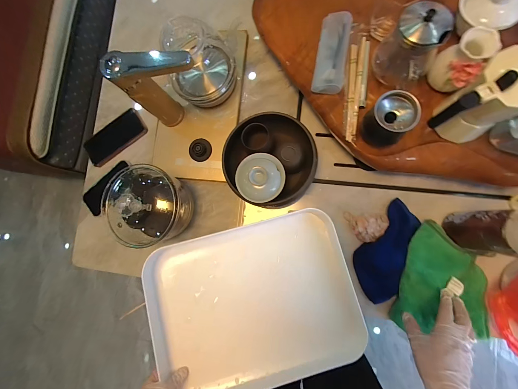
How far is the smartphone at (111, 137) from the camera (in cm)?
58.8
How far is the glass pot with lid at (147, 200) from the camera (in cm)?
49.8
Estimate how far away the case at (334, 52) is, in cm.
44.4
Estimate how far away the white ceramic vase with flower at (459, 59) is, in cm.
38.2
